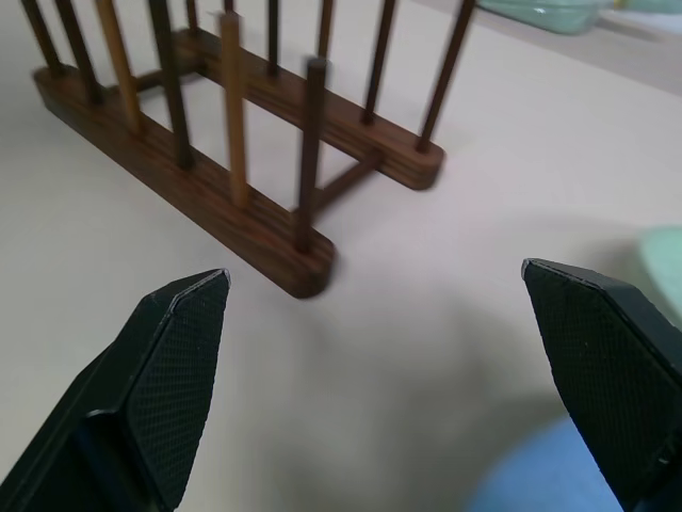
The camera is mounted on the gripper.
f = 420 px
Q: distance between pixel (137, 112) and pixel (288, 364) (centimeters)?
15.0 cm or so.
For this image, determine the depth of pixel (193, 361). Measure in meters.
Roughly 0.078 m.
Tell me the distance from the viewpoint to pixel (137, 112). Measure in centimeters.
It's roughly 21.1 cm from the lens.
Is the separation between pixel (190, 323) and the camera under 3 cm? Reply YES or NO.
NO
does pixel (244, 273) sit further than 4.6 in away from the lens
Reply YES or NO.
YES
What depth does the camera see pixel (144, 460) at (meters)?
Pixel (144, 460) sits about 0.061 m away.
